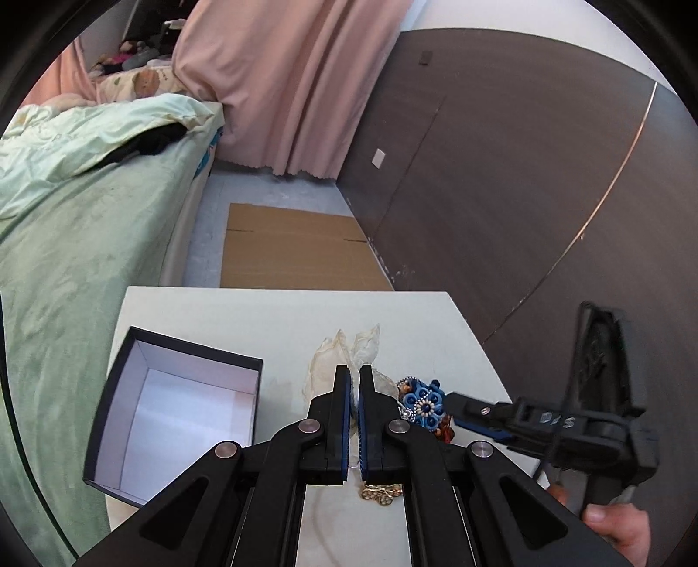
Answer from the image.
how far is the spot at column 203, row 507 from the spot at column 284, row 229 in real life
In cm, please. Round it. Around 120 cm
How far back from the lens is the spot at column 268, row 430? In cm, please. Round it. Around 19 cm
From this vantage point, how far off is the spot at column 309, row 479? In cm, please. Round it. Around 6 cm
